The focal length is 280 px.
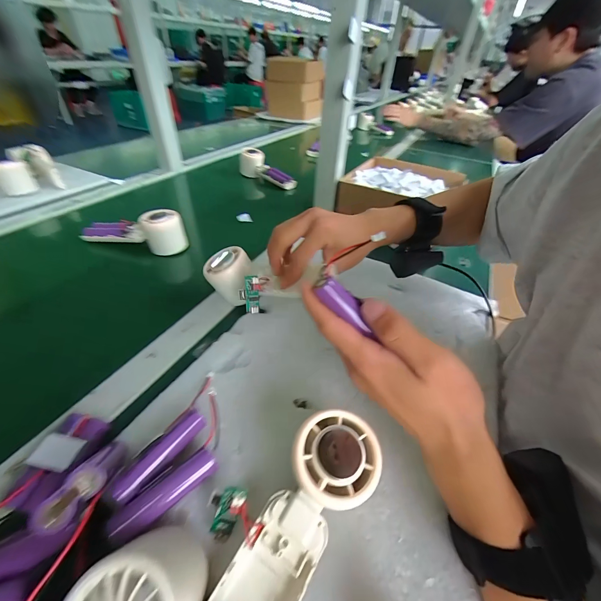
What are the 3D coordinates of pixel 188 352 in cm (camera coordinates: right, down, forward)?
(-12.3, 5.7, 30.8)

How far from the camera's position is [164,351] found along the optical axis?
308 mm

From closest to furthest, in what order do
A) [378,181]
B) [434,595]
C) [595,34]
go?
[434,595] < [378,181] < [595,34]

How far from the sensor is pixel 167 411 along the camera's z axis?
252 mm

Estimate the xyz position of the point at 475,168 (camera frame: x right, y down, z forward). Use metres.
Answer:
(0.620, -0.466, 0.992)

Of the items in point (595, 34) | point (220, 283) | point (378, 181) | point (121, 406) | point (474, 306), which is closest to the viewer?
point (121, 406)

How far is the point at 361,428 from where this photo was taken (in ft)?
0.615

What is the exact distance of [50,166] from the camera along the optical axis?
1.868 ft

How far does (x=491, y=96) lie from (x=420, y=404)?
283.3 cm

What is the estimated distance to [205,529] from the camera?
0.187 meters

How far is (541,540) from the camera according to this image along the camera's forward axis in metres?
0.151

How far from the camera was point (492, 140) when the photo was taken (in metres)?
1.124

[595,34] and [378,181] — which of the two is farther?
[595,34]

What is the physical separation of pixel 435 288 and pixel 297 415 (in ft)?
0.902

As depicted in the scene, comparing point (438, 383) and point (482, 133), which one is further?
point (482, 133)

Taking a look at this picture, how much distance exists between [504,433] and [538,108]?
1.284 m

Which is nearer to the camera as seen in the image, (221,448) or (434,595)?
(434,595)

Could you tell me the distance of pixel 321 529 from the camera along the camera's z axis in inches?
6.82

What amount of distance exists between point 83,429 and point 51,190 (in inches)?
22.15

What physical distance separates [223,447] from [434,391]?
6.72 inches

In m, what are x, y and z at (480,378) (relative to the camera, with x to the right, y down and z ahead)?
(0.191, 0.083, 0.299)

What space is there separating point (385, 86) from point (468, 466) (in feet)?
9.289

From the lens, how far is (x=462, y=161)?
100.7 cm
